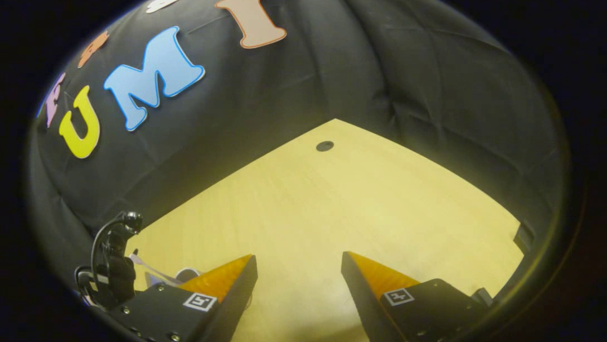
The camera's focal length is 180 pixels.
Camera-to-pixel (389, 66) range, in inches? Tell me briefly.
Depth: 18.2in.
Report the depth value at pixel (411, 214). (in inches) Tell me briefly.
The depth is 10.2in.
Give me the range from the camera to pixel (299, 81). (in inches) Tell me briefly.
21.2in, roughly.
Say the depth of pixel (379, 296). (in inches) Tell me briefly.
Looks like 2.8in.
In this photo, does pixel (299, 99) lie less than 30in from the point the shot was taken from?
yep
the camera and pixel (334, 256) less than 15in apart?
yep
